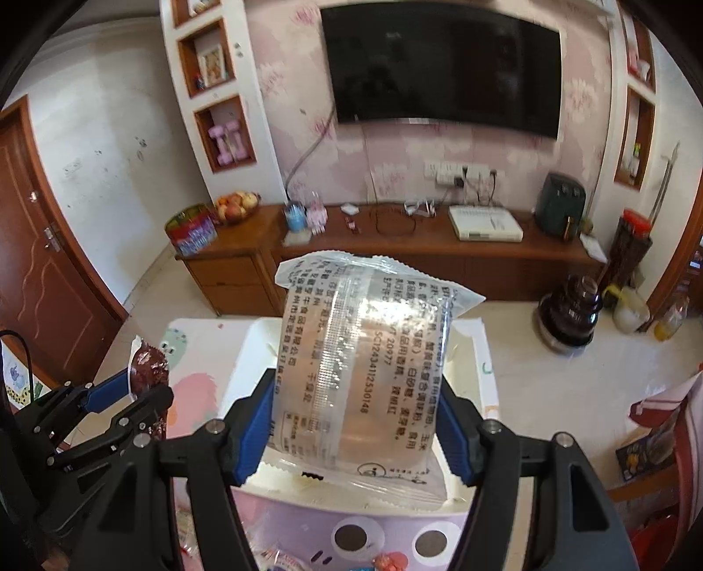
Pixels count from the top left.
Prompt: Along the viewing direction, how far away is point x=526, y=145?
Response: Seen from the camera, point x=526, y=145 lies at a depth of 0.98 m.

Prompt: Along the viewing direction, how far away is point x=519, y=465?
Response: Seen from the camera, point x=519, y=465 lies at a depth of 0.05 m.

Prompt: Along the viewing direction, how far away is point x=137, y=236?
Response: Seen from the camera, point x=137, y=236 lies at a depth of 1.71 m.

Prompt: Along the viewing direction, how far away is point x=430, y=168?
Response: Seen from the camera, point x=430, y=168 lies at a depth of 1.20 m.

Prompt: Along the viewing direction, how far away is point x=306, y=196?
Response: Seen from the camera, point x=306, y=196 lies at a depth of 1.28 m.

